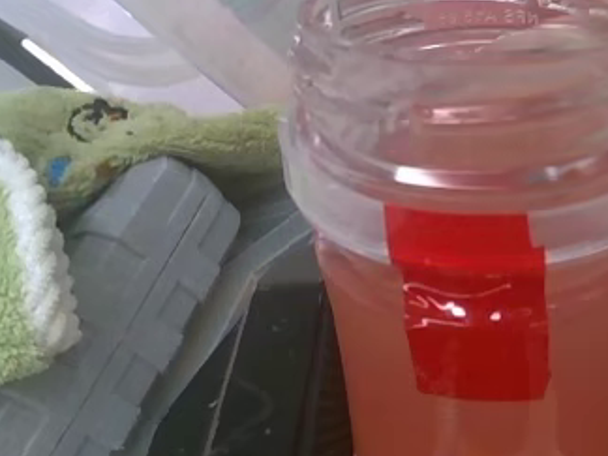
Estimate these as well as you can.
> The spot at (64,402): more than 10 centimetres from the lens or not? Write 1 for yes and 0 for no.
1
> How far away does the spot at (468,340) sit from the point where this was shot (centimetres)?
6.2 centimetres
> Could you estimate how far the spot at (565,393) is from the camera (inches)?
2.6 inches
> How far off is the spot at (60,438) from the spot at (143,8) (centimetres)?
14.6 centimetres
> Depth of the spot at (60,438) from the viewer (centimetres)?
22.7 centimetres
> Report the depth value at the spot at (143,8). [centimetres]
27.1 centimetres
